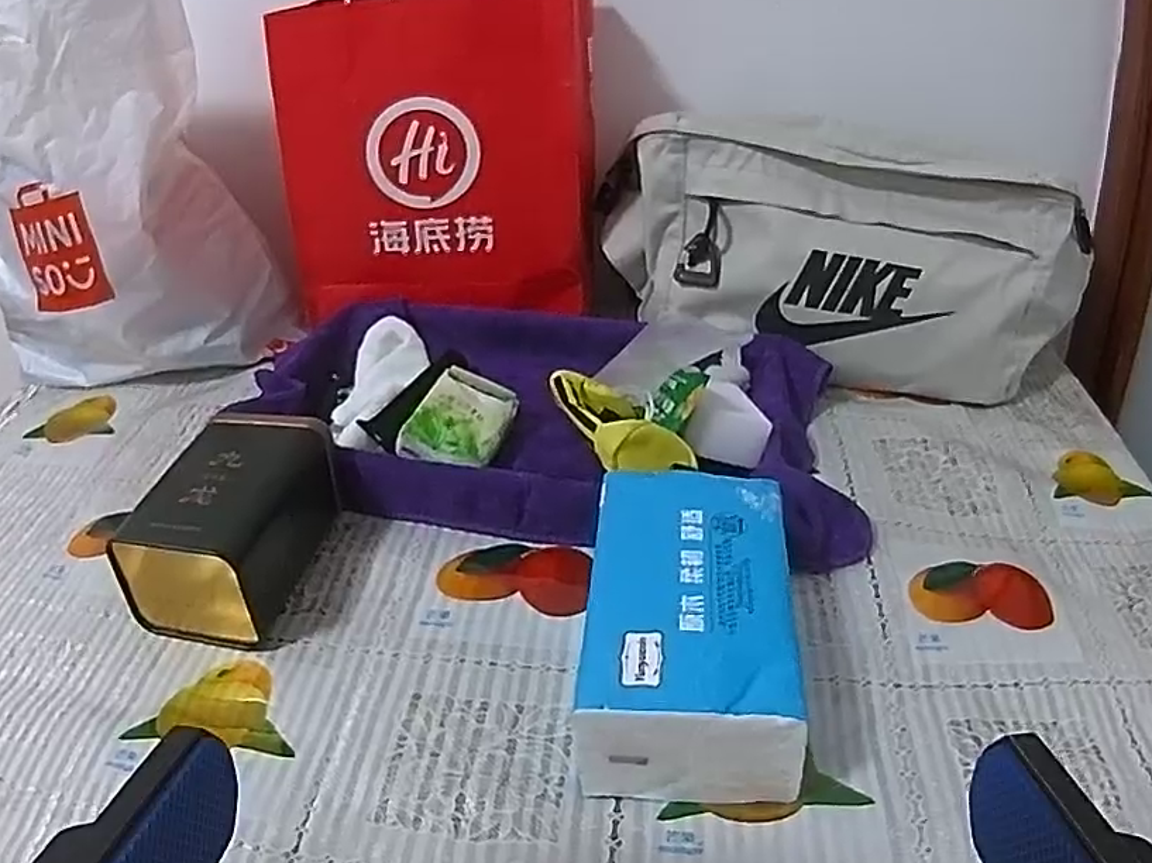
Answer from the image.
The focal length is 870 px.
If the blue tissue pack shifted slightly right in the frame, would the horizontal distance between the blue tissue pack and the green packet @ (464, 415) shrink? no
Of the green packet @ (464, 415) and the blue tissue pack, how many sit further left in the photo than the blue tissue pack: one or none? one
